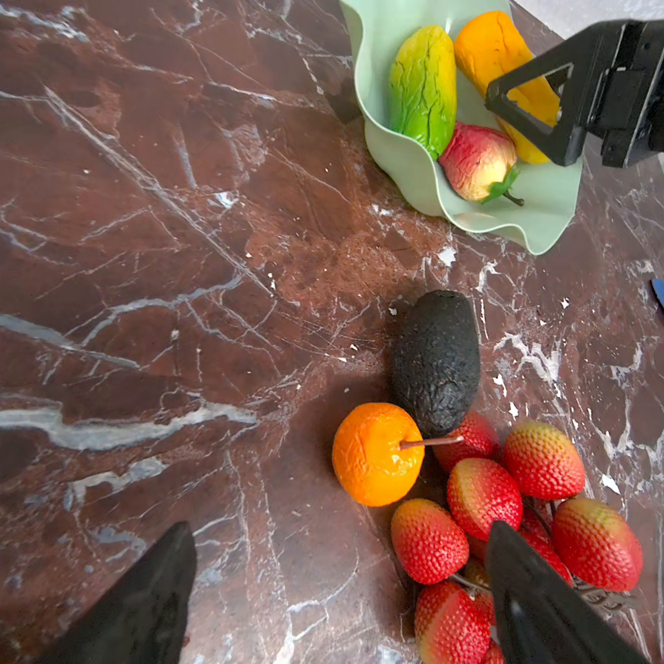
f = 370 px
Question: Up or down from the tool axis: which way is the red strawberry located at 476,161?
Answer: up

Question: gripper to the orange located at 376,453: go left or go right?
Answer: right

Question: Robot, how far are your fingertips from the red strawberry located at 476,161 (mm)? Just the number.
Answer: 280

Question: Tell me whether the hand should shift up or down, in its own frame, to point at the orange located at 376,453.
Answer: down

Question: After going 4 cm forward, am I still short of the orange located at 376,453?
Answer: Yes

